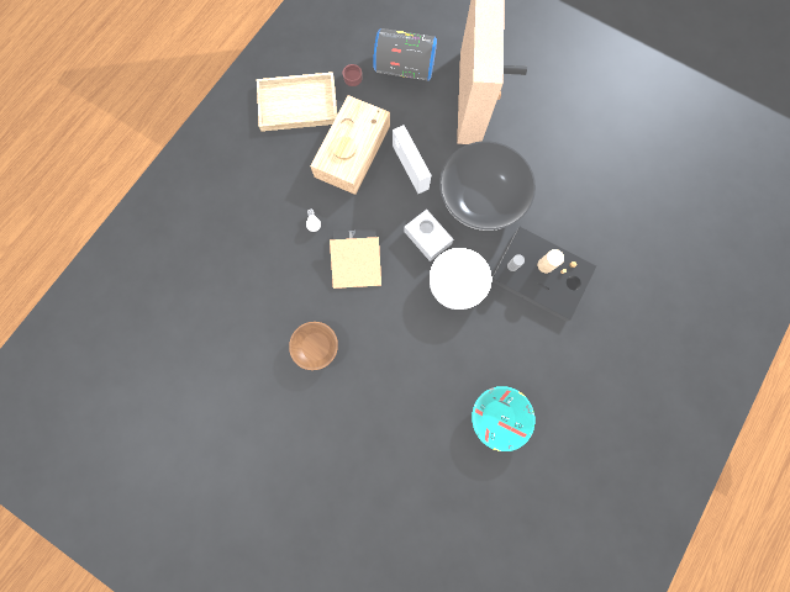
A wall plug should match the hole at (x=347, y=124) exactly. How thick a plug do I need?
2.4 centimetres
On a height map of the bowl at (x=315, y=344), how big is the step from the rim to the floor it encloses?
2.1 centimetres
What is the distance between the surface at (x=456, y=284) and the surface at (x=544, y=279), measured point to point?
15.4 centimetres
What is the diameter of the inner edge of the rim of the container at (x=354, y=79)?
3.2 centimetres
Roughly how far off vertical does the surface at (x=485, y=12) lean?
90 deg
